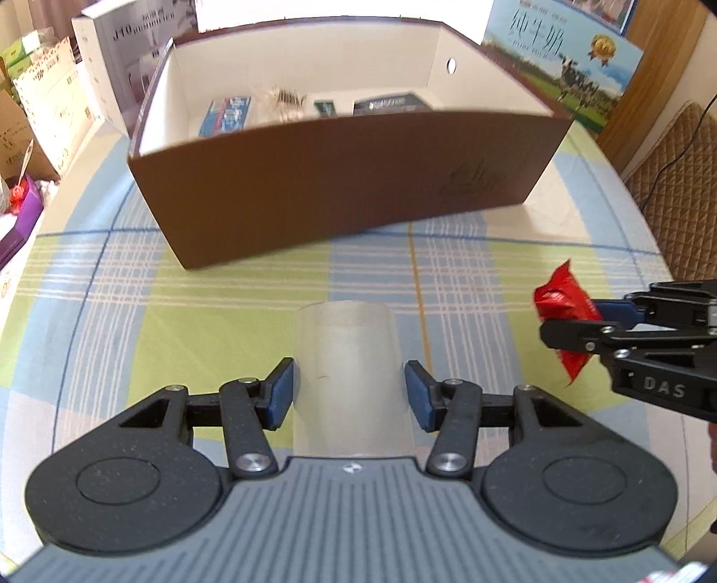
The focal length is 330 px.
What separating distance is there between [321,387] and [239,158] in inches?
5.24

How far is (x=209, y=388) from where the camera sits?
0.671 feet

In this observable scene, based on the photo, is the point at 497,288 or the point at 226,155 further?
the point at 497,288

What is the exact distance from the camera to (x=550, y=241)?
0.300 m

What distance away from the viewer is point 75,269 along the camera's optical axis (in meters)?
0.238

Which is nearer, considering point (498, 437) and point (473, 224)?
point (498, 437)

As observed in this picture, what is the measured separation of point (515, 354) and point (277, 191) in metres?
0.213

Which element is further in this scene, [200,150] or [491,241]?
[491,241]

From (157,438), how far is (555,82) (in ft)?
2.187

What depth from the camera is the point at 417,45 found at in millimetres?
355

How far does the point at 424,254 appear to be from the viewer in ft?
0.914

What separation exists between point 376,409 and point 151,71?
43.4 cm

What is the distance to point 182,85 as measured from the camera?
12.03 inches

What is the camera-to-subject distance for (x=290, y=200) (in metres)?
0.219

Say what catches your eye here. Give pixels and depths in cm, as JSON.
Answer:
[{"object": "frosted translucent plastic cup", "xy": [352, 377], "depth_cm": 12.9}, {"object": "table", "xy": [215, 314], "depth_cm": 23.4}, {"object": "brown box", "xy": [341, 180], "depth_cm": 21.7}, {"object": "plaid tablecloth", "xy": [224, 287], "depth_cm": 24.6}]

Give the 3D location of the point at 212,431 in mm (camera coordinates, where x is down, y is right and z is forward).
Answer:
(95, -91, 189)

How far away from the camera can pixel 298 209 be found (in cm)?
23.0

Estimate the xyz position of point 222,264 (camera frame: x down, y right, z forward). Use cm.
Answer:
(-1.7, -10.4, 25.6)
